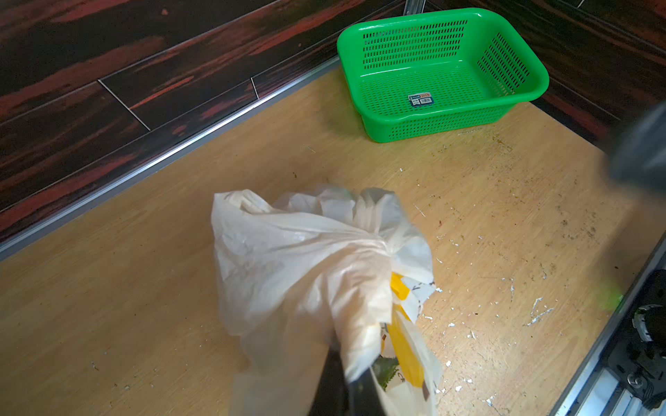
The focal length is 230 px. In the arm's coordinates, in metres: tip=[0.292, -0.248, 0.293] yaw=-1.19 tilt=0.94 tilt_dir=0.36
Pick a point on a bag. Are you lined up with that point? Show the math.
Bag: pixel (310, 254)
Going straight down, the gripper lands at: (338, 338)
Offset right in the image ≈ -0.013 m
Offset up in the image ≈ 0.034 m
Image right, in the arm's axes = (cos(yaw), sin(yaw)) = (cos(-1.19), sin(-1.19)) = (0.372, -0.928)
Image up, in the arm's axes = (-sin(yaw), cos(yaw)) = (0.928, 0.372)
Move = offset right × image right + offset up × image up = -0.013 × (0.372, -0.928) + 0.034 × (0.928, 0.372) = (0.027, 0.025) m
Goal = tip + move = (0.292, -0.248) + (0.027, 0.025) = (0.319, -0.223) m
Distance to move = √(0.027² + 0.025²) = 0.037 m
Lined up (within 0.02 m)? 0.037 ≥ 0.02, so no
